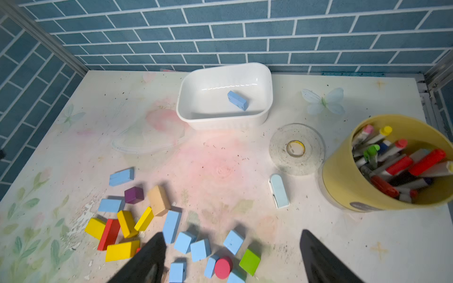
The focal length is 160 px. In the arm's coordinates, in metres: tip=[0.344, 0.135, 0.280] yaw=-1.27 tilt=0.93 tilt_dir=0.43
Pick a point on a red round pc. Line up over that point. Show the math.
Red round pc: pixel (223, 268)
Where the gripper would land: (251, 233)
Offset right in the image: about -0.055 m
Offset up in the image: about -0.054 m
Image right, in the arm's axes = (cos(yaw), sin(yaw)) = (cos(-1.27), sin(-1.27)) = (0.296, -0.955)
Image up, in the arm's axes = (-sin(yaw), cos(yaw)) = (0.955, 0.296)
Move = offset right * image right + offset up * image up = -0.055 * (0.296, -0.955) + (-0.054) * (0.955, 0.296) = (-0.068, 0.037) m
Target = tip + move = (0.344, 0.135) + (-0.068, 0.037) = (0.276, 0.172) m
Length of the move = sqrt((-0.068)^2 + 0.037^2) = 0.077 m
Lined up before the move (within 0.02 m)? 0.077 >= 0.02, so no
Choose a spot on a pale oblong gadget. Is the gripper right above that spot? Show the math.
Pale oblong gadget: pixel (278, 191)
Where the gripper would land: (251, 233)
Offset right in the image: about 0.060 m
Offset up in the image: about 0.071 m
Image right, in the arm's axes = (cos(yaw), sin(yaw)) = (cos(-1.27), sin(-1.27)) = (0.296, -0.955)
Image up, in the arm's axes = (-sin(yaw), cos(yaw)) = (0.955, 0.296)
Move = offset right * image right + offset up * image up = 0.060 * (0.296, -0.955) + 0.071 * (0.955, 0.296) = (0.086, -0.036) m
Target = tip + move = (0.344, 0.135) + (0.086, -0.036) = (0.430, 0.099) m
Length of the move = sqrt(0.086^2 + (-0.036)^2) = 0.093 m
Lined up (within 0.02 m)? 0.093 >= 0.02, so no
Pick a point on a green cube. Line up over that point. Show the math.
Green cube: pixel (249, 262)
Where the gripper would land: (251, 233)
Offset right in the image: about -0.005 m
Offset up in the image: about -0.044 m
Image right, in the arm's axes = (cos(yaw), sin(yaw)) = (cos(-1.27), sin(-1.27)) = (0.296, -0.955)
Image up, in the arm's axes = (-sin(yaw), cos(yaw)) = (0.955, 0.296)
Move = offset right * image right + offset up * image up = -0.005 * (0.296, -0.955) + (-0.044) * (0.955, 0.296) = (-0.043, -0.008) m
Target = tip + move = (0.344, 0.135) + (-0.043, -0.008) = (0.301, 0.127) m
Length of the move = sqrt((-0.043)^2 + (-0.008)^2) = 0.044 m
Lined up before the move (within 0.02 m)? 0.044 >= 0.02, so no
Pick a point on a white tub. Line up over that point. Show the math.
White tub: pixel (221, 120)
Where the gripper would land: (251, 233)
Offset right in the image: about -0.059 m
Offset up in the image: about 0.230 m
Image right, in the arm's axes = (cos(yaw), sin(yaw)) = (cos(-1.27), sin(-1.27)) = (0.296, -0.955)
Image up, in the arm's axes = (-sin(yaw), cos(yaw)) = (0.955, 0.296)
Move = offset right * image right + offset up * image up = -0.059 * (0.296, -0.955) + 0.230 * (0.955, 0.296) = (0.202, 0.124) m
Target = tip + move = (0.344, 0.135) + (0.202, 0.124) = (0.546, 0.259) m
Length of the move = sqrt(0.202^2 + 0.124^2) = 0.237 m
Lined up before the move (within 0.02 m)? 0.237 >= 0.02, so no
